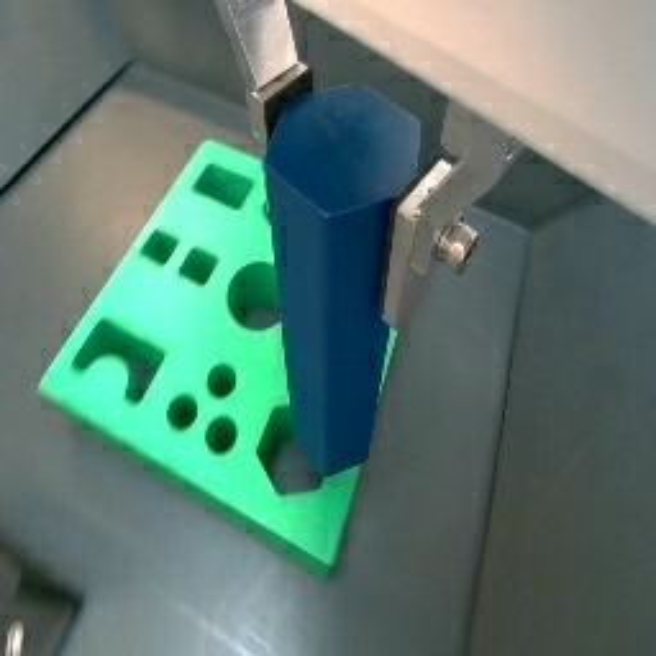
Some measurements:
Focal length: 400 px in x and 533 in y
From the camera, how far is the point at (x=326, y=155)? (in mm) 125 mm
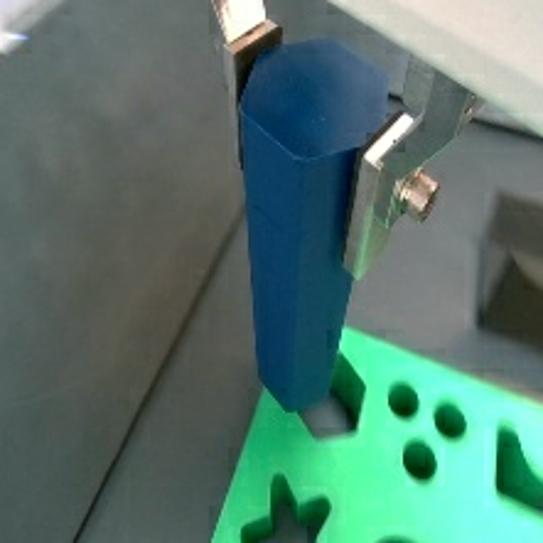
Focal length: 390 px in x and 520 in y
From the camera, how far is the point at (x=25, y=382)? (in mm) 252 mm
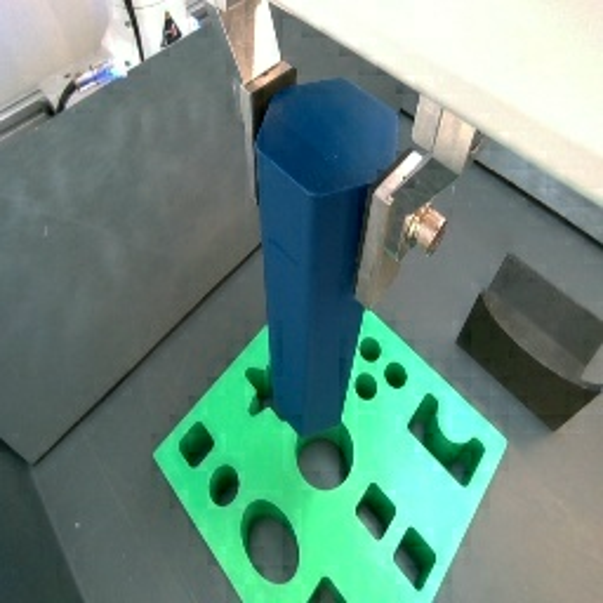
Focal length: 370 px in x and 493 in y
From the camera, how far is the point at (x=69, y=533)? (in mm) 352 mm
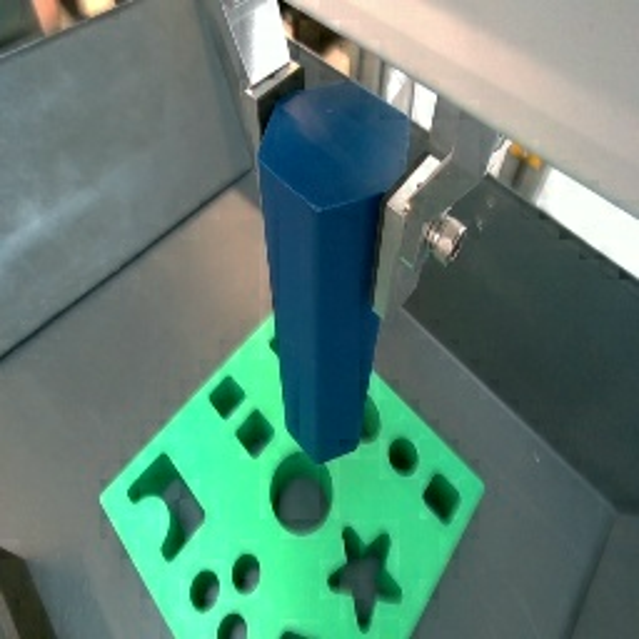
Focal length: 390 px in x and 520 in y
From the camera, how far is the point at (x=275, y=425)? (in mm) 348 mm
